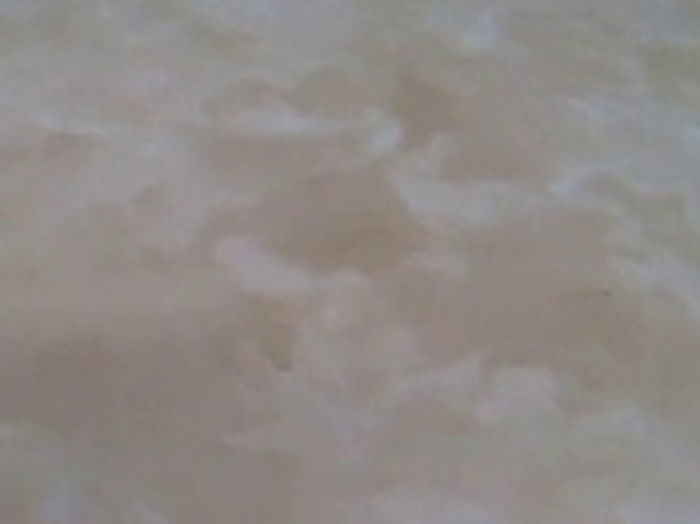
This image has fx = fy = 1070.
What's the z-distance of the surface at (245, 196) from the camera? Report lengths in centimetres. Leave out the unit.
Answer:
25.5
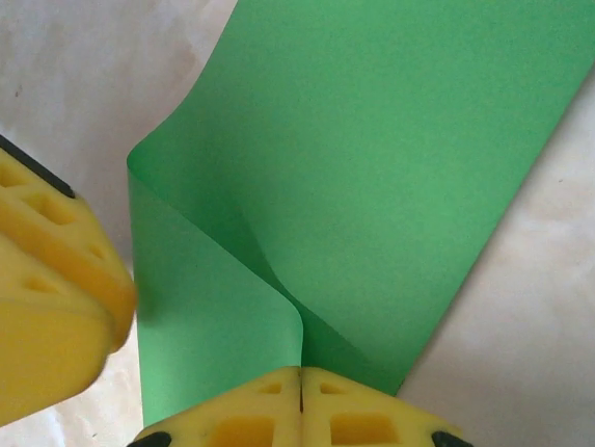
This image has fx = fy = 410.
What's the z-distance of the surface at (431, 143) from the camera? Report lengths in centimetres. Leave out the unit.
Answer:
9.1
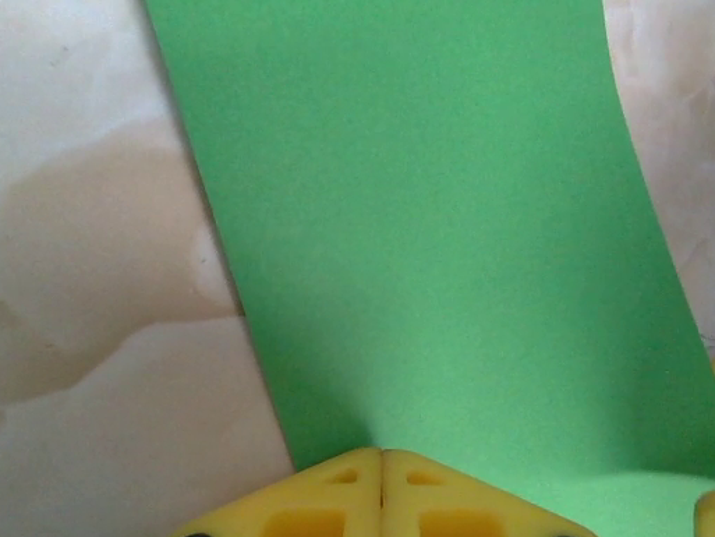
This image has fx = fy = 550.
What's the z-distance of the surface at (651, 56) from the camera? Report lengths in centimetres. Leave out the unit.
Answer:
13.0
